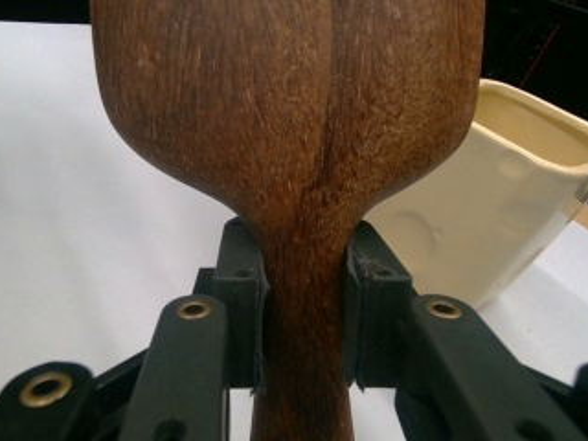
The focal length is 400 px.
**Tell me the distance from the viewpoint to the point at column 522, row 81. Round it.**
I'd say 181cm.

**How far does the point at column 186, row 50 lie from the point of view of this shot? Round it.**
8cm from the camera.

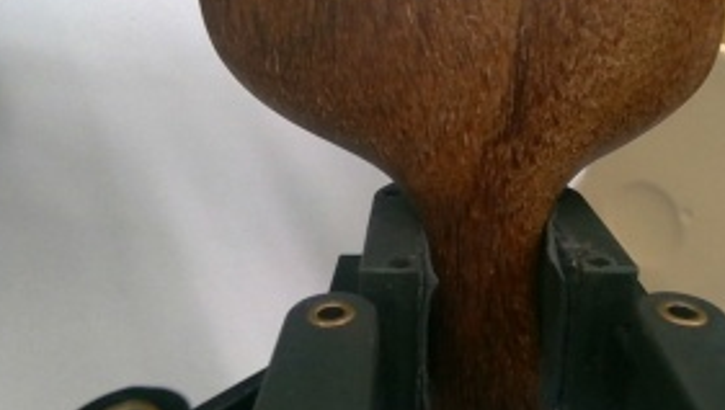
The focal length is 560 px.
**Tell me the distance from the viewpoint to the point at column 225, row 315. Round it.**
I'd say 20cm.

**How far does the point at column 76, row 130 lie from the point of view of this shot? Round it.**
25cm from the camera.

